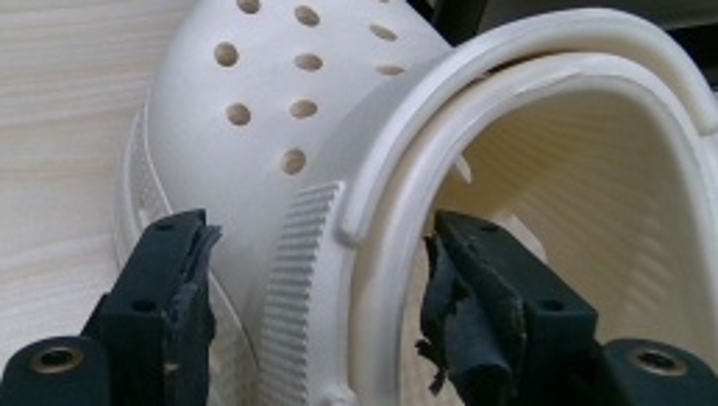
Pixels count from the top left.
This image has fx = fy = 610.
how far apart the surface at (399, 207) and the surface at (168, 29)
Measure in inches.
8.6 in
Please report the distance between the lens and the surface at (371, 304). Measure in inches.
3.2 in
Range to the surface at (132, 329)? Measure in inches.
2.7 in
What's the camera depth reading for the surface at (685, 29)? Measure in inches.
12.0 in
